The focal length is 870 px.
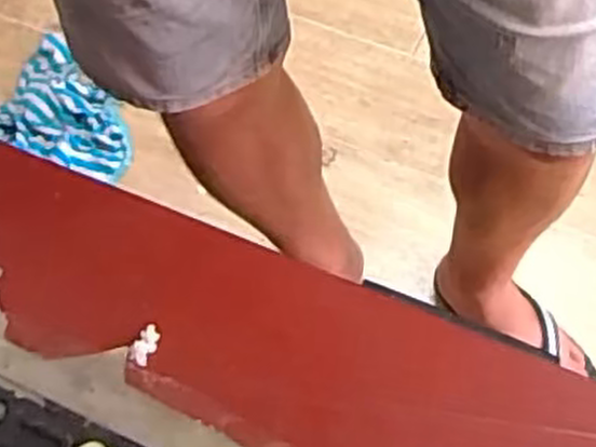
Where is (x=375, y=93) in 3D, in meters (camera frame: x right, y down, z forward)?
(0.116, -0.193, 1.264)

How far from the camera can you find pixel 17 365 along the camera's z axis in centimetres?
12.3

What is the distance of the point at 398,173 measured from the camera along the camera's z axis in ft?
4.03

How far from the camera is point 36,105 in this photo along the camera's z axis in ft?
4.14

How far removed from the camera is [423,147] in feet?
4.09

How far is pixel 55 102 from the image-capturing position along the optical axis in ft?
4.16

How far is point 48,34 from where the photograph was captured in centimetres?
133.0

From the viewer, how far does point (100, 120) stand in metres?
1.26

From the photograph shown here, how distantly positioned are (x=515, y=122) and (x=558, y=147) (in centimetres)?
3.7

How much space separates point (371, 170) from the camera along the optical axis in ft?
4.02

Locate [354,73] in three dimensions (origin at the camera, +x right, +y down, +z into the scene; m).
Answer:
(0.086, -0.223, 1.268)

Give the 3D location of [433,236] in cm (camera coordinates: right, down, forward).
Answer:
(19.0, 1.7, 119.7)

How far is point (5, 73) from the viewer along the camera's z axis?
4.435ft
